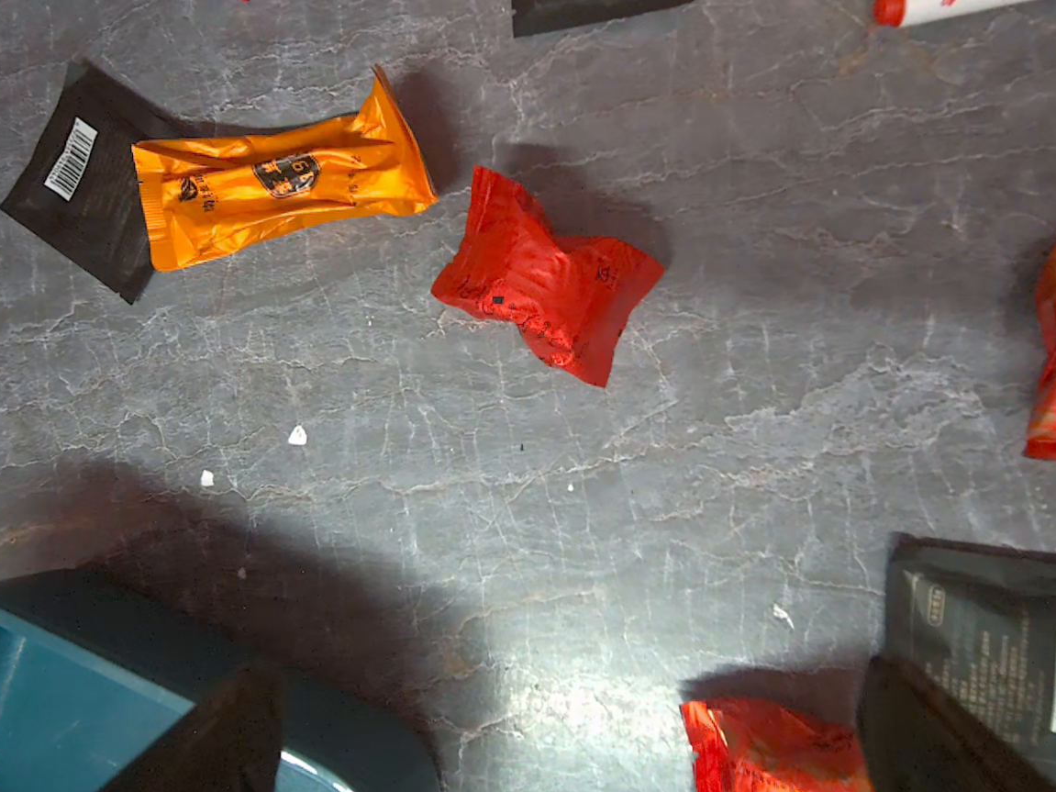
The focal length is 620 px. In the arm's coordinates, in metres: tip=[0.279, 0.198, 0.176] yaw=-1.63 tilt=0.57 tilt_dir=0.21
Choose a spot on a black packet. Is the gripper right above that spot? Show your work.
Black packet: pixel (1017, 629)
Spot straight below the gripper: (633, 517)
Gap right in the image ≈ 0.143 m
Gap up in the image ≈ -0.033 m
Image right, in the arm's axes = (cos(yaw), sin(yaw)) = (cos(-1.63), sin(-1.63)) = (-0.059, -0.998)
Image up, in the arm's axes = (-sin(yaw), cos(yaw)) = (0.998, -0.059)
Move = gap right × image right + gap up × image up = 0.143 × (-0.059, -0.998) + (-0.033) × (0.998, -0.059) = (-0.041, -0.141) m
Target = tip + move = (0.279, 0.198) + (-0.041, -0.141) = (0.238, 0.057) m
Length of the move = √((-0.041)² + (-0.141)²) = 0.147 m
Lined up (within 0.02 m)? 0.147 ≥ 0.02, so no
